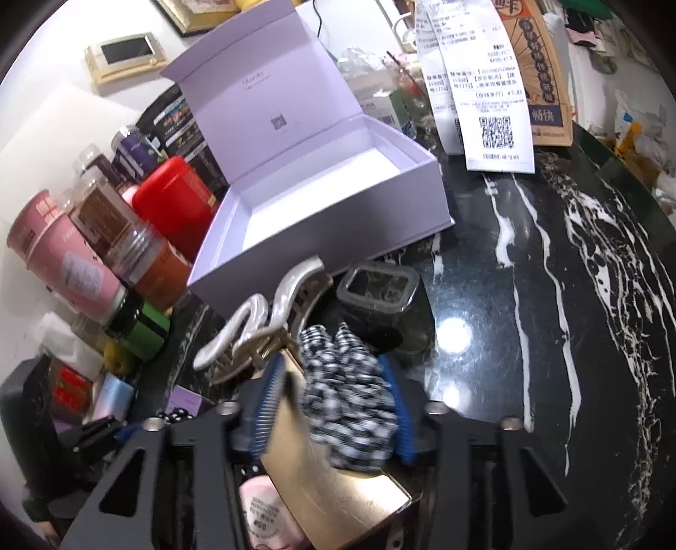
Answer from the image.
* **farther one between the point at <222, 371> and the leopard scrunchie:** Not in view.
* **checkered scrunchie in frame:** Yes.
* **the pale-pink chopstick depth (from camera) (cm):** Not in this picture.
